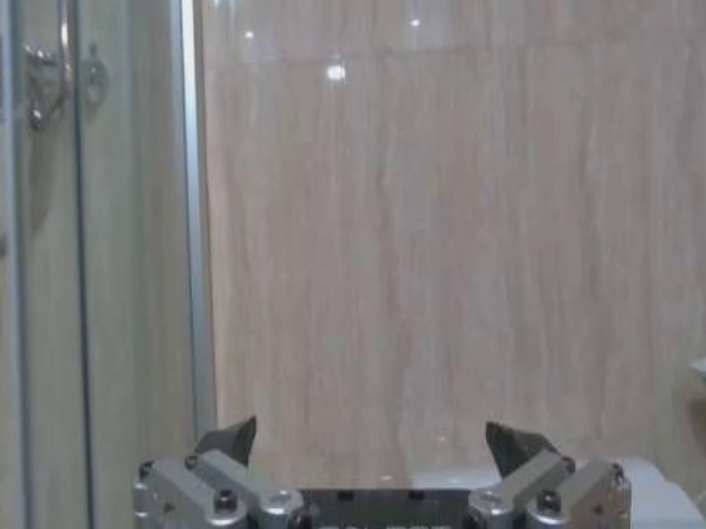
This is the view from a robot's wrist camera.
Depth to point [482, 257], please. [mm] Roughly 951mm.
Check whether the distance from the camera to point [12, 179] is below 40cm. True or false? False.
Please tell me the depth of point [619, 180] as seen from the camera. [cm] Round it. Roughly 95cm.
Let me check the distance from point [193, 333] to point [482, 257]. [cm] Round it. Roughly 57cm.
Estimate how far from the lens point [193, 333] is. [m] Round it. Roughly 0.93m.
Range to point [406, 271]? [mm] Roughly 954mm.
